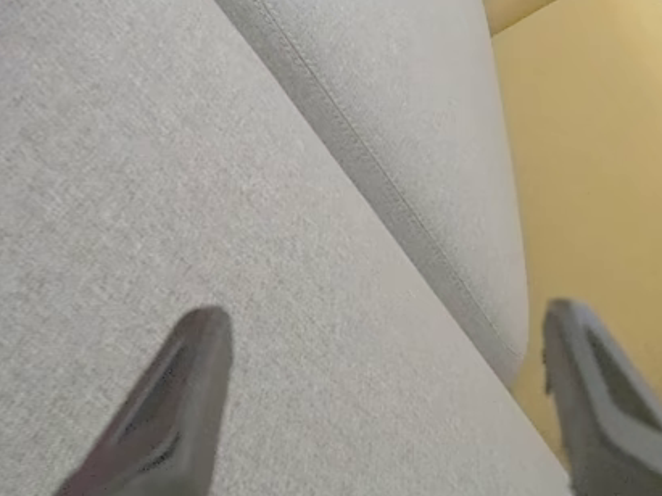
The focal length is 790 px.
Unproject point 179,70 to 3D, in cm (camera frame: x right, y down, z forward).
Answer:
(-6.4, -7.6, 34.0)

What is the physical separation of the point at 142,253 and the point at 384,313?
17.6cm

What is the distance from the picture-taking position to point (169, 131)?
30.8 cm

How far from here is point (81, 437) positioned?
0.689 ft

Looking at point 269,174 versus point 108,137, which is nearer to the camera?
point 108,137

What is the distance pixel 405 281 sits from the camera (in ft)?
1.530

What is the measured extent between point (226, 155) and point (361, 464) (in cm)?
14.1

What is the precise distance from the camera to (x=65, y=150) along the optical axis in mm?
253

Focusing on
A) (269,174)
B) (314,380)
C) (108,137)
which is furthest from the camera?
(269,174)

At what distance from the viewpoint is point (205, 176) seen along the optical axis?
31.6 centimetres

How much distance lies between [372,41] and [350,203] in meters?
0.287

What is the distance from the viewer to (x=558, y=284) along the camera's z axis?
0.942 metres

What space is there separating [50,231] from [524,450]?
1.239 feet

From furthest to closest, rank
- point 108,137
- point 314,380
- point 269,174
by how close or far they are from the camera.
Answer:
point 269,174, point 314,380, point 108,137

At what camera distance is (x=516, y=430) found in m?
0.513

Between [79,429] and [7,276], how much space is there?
0.045 meters

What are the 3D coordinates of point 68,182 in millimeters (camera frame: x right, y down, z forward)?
(-80, -20, 248)

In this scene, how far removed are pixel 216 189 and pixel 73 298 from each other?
101 millimetres

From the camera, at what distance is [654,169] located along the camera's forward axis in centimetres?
100.9

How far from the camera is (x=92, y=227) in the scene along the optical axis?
0.811 ft

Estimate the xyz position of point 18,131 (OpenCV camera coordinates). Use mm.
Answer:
(-92, -34, 238)

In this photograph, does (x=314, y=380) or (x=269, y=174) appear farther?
(x=269, y=174)

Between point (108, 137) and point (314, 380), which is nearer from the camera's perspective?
point (108, 137)
